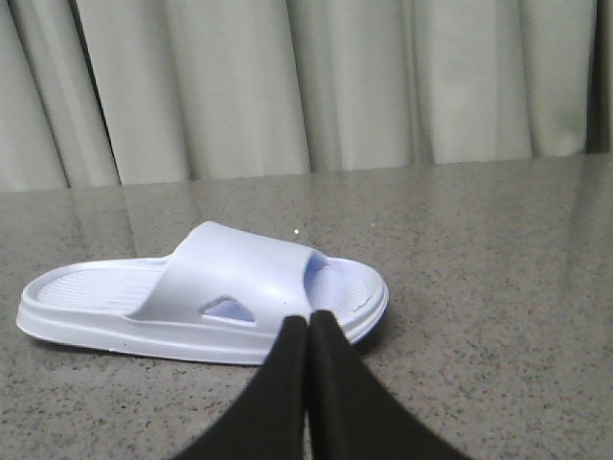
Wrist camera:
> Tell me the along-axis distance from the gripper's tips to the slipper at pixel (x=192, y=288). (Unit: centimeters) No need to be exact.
The along-axis distance from the fingertips to the slipper at pixel (x=192, y=288) works out to 13 centimeters.
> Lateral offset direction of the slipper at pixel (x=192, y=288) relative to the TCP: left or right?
To bring the tool in line with the slipper at pixel (x=192, y=288), nudge it left.
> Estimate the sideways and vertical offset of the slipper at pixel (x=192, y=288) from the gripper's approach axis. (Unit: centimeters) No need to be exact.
The sideways and vertical offset from the gripper's axis to the slipper at pixel (x=192, y=288) is 6 centimeters to the left and 6 centimeters down.
